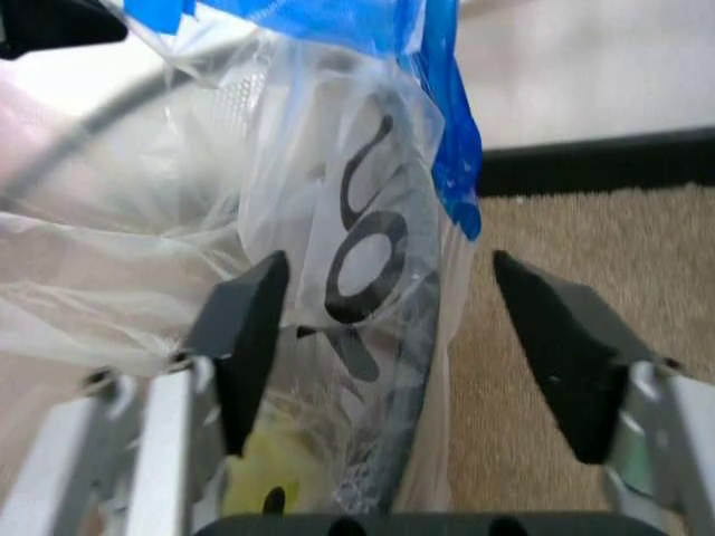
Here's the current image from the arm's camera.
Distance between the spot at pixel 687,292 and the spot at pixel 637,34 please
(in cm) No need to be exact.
The distance is about 17 cm.
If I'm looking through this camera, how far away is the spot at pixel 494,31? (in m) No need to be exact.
That's 0.33 m.
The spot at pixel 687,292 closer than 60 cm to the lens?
yes
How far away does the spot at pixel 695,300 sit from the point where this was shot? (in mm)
Its depth is about 305 mm.
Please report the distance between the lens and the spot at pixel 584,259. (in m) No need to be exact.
Close to 0.35 m.
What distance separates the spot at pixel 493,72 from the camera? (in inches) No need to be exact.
Depth: 14 in.
